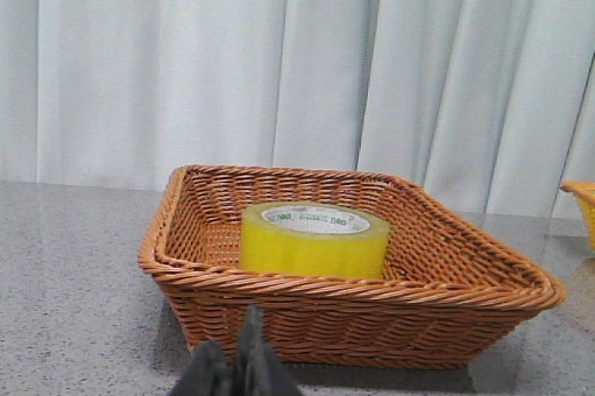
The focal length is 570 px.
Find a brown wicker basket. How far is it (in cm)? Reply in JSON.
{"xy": [215, 227], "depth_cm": 59.2}
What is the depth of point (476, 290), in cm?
30.5
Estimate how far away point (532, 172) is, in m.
0.789
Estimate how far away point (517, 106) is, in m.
0.762
